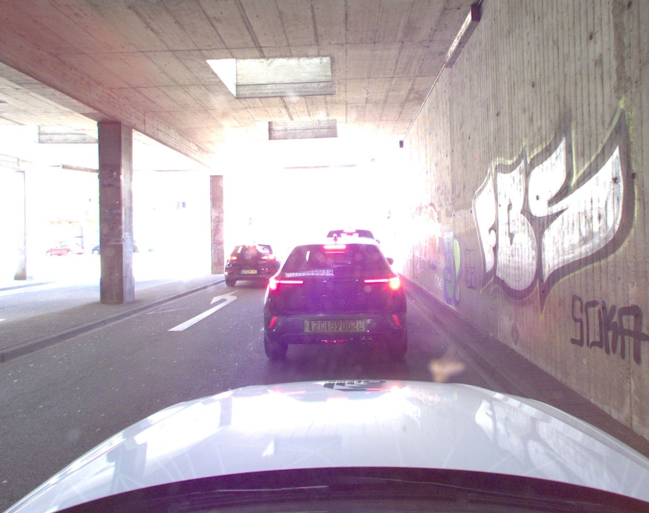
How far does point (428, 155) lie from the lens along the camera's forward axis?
9164mm

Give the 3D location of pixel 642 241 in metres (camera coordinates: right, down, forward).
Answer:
(2.23, -0.10, 2.51)

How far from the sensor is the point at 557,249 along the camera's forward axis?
11.7 feet

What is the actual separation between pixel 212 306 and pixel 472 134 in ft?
21.0

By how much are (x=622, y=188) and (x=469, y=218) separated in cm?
352

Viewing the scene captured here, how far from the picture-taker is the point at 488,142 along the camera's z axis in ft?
17.0

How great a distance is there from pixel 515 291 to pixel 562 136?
1909mm

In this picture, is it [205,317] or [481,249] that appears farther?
[205,317]

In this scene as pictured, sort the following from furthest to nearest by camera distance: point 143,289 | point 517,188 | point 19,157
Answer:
point 19,157, point 143,289, point 517,188

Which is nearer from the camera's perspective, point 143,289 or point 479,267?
point 479,267

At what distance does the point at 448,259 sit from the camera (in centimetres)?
761

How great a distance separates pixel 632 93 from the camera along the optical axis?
250cm

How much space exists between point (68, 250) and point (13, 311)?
44.1 m

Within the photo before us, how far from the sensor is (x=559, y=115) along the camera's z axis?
3.42 metres

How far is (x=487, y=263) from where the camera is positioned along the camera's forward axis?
5503 mm

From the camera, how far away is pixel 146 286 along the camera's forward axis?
12942mm

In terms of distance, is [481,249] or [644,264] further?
[481,249]

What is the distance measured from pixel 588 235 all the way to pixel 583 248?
15 centimetres

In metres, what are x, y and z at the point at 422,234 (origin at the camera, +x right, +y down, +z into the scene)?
(2.75, -0.61, 10.28)

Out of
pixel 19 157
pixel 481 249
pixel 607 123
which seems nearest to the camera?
pixel 607 123

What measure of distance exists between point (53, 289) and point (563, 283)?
49.4 feet

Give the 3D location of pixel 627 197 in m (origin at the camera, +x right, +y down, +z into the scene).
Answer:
(2.23, -0.42, 2.61)

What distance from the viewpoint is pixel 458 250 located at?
6.91 meters
